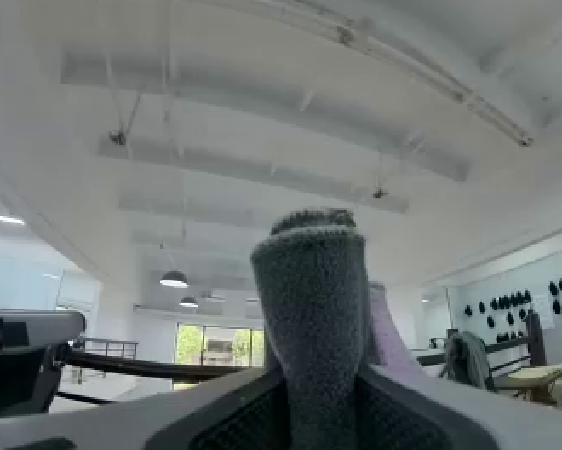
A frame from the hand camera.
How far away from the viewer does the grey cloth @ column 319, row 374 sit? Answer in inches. About 3.3 in
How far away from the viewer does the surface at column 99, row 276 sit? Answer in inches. About 191.7 in
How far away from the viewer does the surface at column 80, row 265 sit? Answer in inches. About 178.6 in
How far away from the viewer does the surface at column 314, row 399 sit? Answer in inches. About 3.3 in
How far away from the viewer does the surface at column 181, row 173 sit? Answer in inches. About 158.4 in
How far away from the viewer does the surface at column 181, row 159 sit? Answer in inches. About 149.9 in
